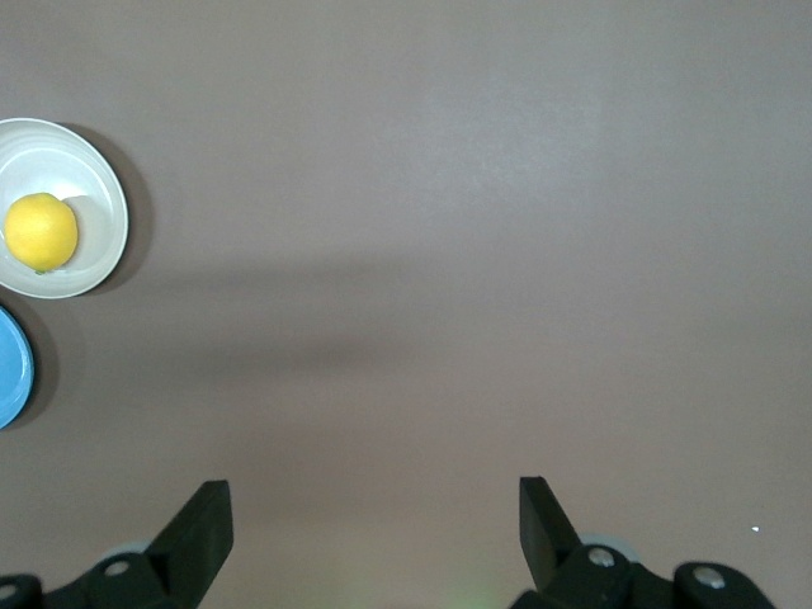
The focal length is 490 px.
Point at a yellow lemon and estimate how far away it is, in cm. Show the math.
Position in the image: (41, 231)
Edge pixels: (22, 261), (60, 200)
Apparent span = sqrt((60 - 22)^2 + (261 - 200)^2) = 72 px
Actual span ≈ 7.5 cm
Distance from the camera = focal length * actual span / apparent span = 490 * 7.5 / 72 = 51.0 cm
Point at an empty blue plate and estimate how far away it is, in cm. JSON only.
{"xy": [10, 368], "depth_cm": 57.5}
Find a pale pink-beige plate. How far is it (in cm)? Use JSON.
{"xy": [93, 171], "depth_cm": 54.6}
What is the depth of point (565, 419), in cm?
59.7
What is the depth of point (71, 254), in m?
0.546
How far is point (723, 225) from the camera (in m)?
0.552
